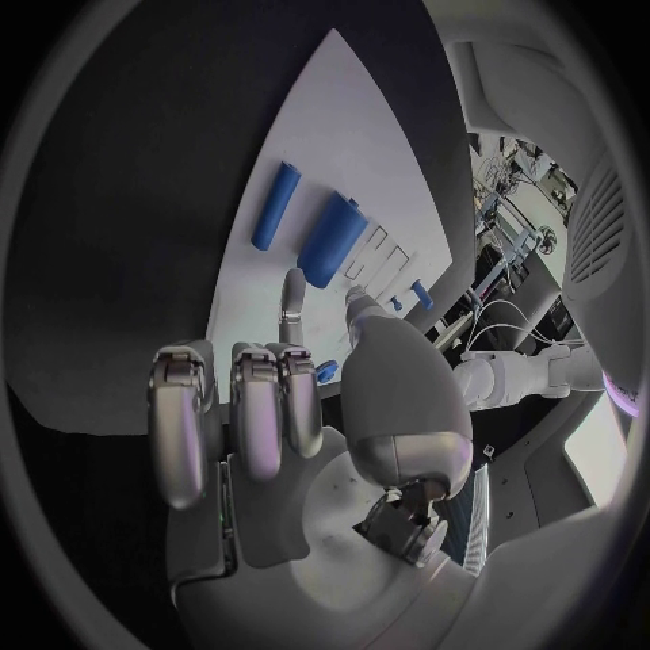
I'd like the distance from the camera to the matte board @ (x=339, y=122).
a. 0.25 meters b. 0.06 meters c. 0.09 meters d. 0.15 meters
c
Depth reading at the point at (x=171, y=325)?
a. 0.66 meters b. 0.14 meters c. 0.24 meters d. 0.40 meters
b
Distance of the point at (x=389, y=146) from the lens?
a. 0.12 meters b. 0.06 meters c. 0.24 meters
a
